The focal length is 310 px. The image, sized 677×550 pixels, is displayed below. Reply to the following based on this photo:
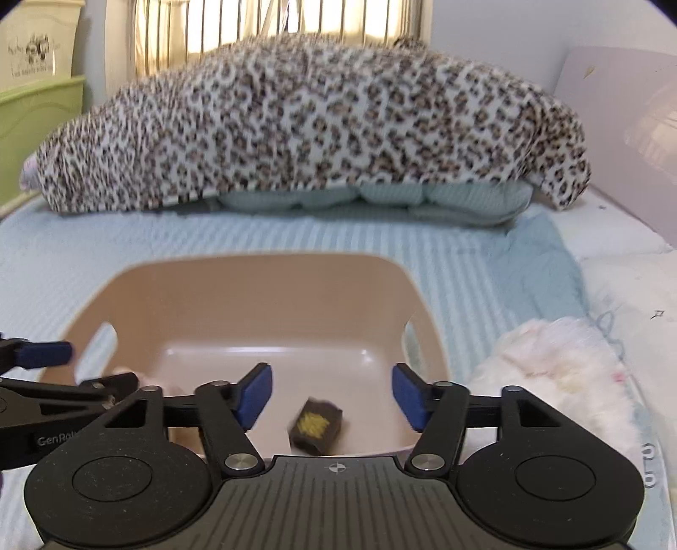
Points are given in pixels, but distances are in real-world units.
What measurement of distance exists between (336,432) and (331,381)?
0.238 feet

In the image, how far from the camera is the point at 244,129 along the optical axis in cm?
51.4

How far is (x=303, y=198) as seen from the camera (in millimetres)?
622

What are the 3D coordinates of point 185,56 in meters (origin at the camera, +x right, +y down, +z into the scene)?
(-0.944, -1.514, 1.388)

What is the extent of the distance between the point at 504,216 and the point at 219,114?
2.043 feet

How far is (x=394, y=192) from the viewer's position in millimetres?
611

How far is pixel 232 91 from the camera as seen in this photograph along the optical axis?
0.491 m

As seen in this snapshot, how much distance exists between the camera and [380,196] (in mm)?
625

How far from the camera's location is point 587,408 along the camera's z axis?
0.135 metres

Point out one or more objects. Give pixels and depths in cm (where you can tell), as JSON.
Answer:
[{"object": "leopard-print blanket", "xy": [305, 127], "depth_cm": 50.8}, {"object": "tan plastic bin", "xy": [262, 292], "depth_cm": 31.5}, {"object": "yellow label", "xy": [315, 425], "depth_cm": 24.1}, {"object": "white fluffy toy", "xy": [559, 364], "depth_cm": 20.2}, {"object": "pale headboard panel", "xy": [626, 127]}]

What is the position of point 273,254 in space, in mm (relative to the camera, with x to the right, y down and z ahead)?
(-59, -41, 298)

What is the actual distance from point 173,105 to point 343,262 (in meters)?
0.549

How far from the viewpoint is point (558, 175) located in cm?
52.2

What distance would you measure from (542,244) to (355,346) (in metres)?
0.430

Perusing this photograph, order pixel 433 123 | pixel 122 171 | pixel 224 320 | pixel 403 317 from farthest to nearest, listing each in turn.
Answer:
pixel 122 171
pixel 433 123
pixel 224 320
pixel 403 317

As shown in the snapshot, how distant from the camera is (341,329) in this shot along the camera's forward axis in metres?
0.337

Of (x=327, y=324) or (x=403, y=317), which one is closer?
(x=403, y=317)

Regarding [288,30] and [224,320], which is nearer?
[224,320]
